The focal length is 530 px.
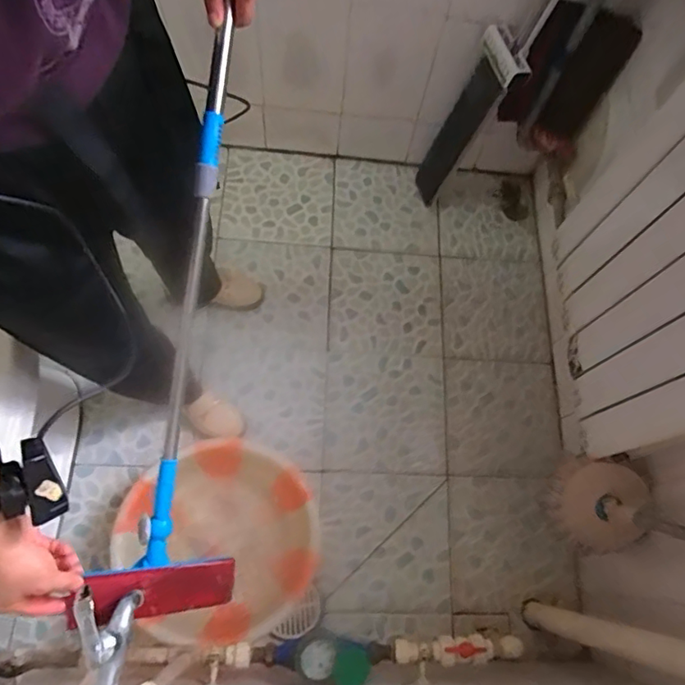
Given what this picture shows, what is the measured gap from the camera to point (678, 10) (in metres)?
0.936

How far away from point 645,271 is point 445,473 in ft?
2.027

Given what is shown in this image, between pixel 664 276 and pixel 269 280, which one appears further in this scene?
pixel 269 280

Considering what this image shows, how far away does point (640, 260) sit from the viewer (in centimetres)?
90.8

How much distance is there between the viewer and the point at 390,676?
3.227 ft

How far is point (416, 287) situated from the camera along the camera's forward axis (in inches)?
56.42

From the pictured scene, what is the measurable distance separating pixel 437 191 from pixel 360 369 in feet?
1.896

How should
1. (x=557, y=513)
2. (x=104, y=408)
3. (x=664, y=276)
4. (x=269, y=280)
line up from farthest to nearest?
(x=269, y=280), (x=104, y=408), (x=557, y=513), (x=664, y=276)

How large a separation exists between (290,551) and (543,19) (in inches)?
48.17

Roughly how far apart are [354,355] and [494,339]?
36.6cm

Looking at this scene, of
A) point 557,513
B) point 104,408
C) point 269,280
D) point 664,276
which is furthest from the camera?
point 269,280

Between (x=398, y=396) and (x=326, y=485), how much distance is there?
0.916 ft

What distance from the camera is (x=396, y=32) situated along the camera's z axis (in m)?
1.205

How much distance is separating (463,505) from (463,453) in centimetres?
12.3

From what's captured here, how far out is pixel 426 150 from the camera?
1.436m

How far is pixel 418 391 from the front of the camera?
1315 mm

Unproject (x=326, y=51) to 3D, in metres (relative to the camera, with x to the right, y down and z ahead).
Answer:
(-0.036, -0.682, 1.264)

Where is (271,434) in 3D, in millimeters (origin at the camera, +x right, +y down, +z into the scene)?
(-168, 222, 1274)

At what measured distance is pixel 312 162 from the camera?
1556 mm

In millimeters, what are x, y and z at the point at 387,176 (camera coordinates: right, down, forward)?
(133, -478, 1535)

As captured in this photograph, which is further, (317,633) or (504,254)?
(504,254)

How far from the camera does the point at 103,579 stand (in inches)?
22.48

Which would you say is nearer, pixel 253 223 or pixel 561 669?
pixel 561 669
